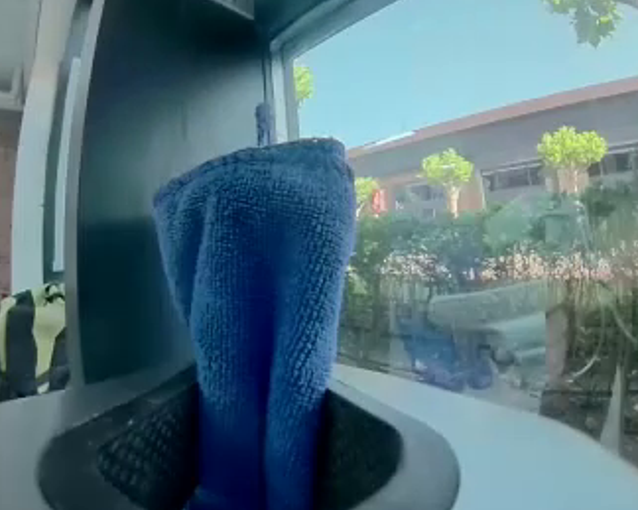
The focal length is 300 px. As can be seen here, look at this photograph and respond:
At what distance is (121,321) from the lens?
111 millimetres

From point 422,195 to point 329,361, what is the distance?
0.116 meters

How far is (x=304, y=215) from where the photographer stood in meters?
0.076

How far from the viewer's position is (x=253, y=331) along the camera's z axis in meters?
0.077

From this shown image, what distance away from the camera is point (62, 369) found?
48.4 cm

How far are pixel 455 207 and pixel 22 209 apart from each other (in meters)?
2.999

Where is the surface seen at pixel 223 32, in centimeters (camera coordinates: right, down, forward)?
(-5.6, -14.3, 15.3)

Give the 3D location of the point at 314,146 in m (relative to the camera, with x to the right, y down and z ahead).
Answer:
(-0.001, -0.031, 0.084)

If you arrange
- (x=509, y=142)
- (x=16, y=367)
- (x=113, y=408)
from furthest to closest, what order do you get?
(x=16, y=367) > (x=509, y=142) > (x=113, y=408)

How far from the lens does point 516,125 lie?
5.09 inches

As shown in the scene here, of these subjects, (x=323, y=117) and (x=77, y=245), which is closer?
(x=77, y=245)

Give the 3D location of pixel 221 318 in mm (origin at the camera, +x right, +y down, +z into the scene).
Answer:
(-26, 17, 77)

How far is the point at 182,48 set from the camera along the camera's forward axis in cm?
13.1

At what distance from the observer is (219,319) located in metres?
0.077

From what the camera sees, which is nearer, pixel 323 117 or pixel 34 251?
pixel 323 117

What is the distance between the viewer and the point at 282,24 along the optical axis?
171mm

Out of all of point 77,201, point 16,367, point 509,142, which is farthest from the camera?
point 16,367

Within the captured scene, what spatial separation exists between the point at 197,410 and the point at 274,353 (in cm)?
3.3

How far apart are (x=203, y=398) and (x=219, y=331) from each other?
0.022m

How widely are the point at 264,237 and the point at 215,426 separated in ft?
0.187

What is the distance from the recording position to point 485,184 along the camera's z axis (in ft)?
0.466

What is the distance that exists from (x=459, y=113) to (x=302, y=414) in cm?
15.6
